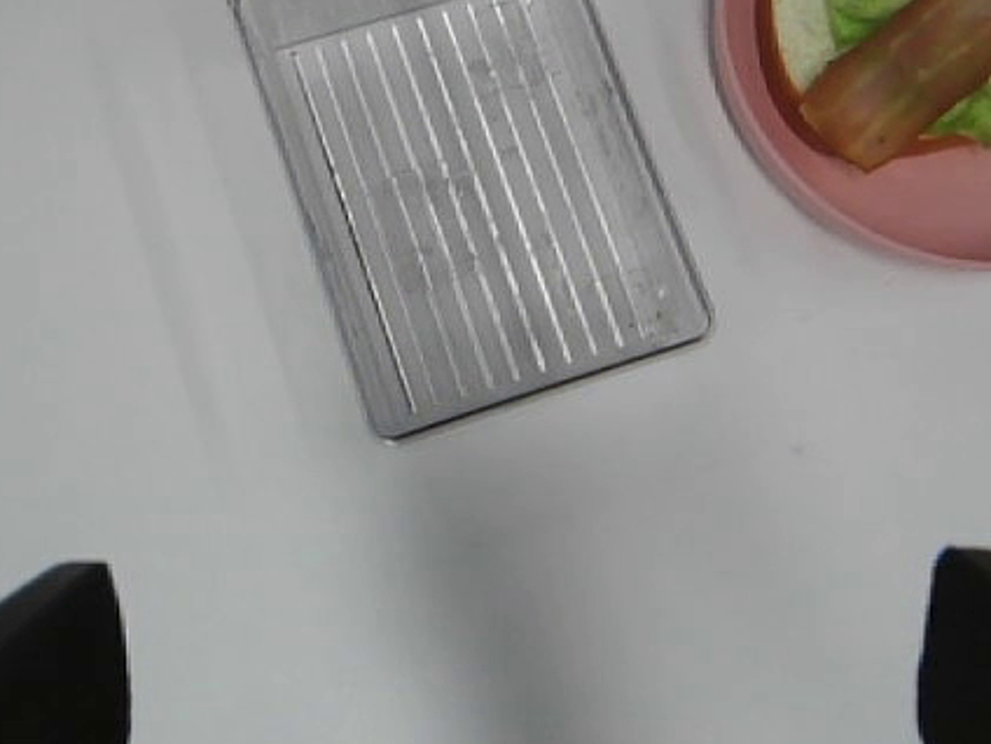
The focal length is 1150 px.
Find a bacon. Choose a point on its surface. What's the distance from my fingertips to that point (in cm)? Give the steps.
Where the fingertips would meet: pixel (520, 635), depth ≈ 12.1 cm
Bacon: pixel (938, 50), depth ≈ 46.7 cm
Ahead = object depth - fingertip depth = 46.7 - 12.1 = 34.6 cm
Right of the fingertips ≈ 16.8 cm
Down from the fingertips ≈ -14.5 cm
Total distance = √(ahead² + right² + down²) = √(34.6² + 16.8² + (-14.5)²) = 41.1 cm
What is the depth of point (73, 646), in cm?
10.6
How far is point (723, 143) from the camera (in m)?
0.490
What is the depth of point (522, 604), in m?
0.444
